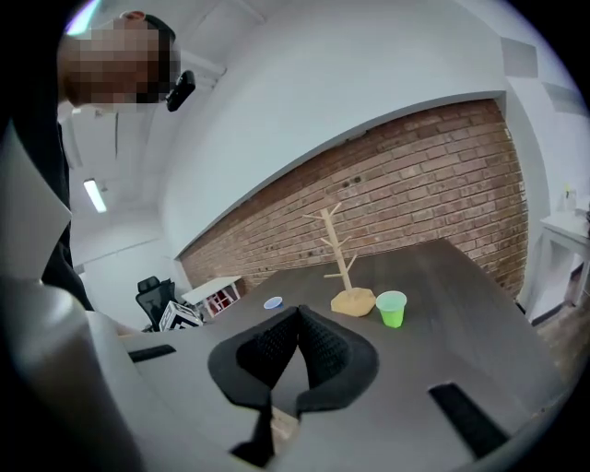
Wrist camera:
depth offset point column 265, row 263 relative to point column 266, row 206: 0.186 metres
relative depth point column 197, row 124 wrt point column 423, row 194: 0.582 metres
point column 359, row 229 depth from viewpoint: 0.800 metres
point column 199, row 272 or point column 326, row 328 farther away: point column 199, row 272
